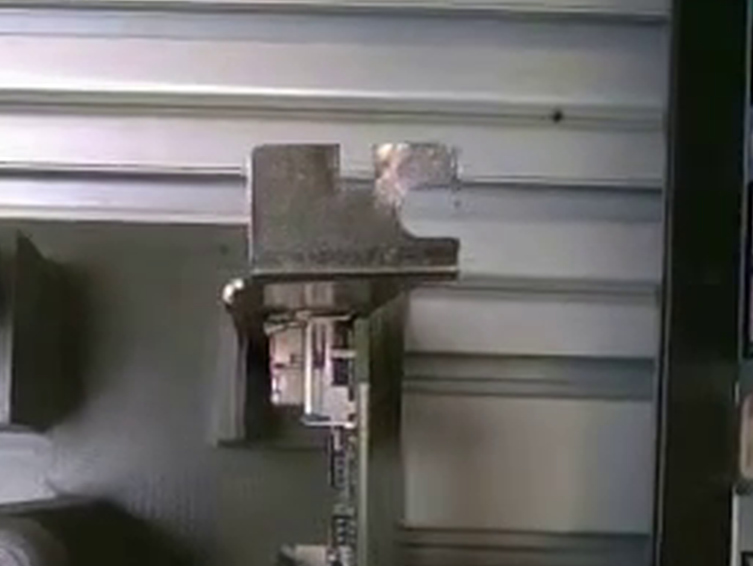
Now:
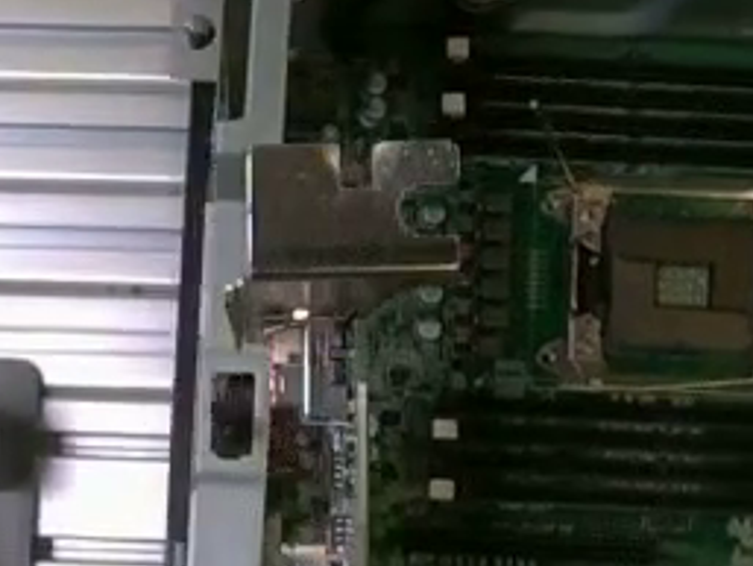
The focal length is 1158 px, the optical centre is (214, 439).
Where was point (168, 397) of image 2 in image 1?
[623, 295]
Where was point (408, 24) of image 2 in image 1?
out of view
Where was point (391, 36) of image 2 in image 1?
out of view
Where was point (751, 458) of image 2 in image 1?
out of view
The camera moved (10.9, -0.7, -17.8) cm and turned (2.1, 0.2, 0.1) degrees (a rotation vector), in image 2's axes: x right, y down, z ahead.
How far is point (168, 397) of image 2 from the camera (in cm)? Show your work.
In image 1: (623, 295)
Lens distortion: small
With the camera's turn undone = (623, 295) rotated by (-2.1, -0.2, -0.1) degrees = (617, 337)
Shift in x = 617 - 168 = 449 px
Pixels from centre = 617 - 214 = 403 px
Depth = (focal length · move right - pixels from centre · move ahead) / shift = (1158 · 10.9 - 403 · (-17.8)) / 449 = (12622.2 - (-7173.4)) / 449 = 19795.6 / 449 = 44.1 cm
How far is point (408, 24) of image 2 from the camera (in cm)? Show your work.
In image 1: out of view, so can't triangulate
Estimated depth ≈ 41.0 cm
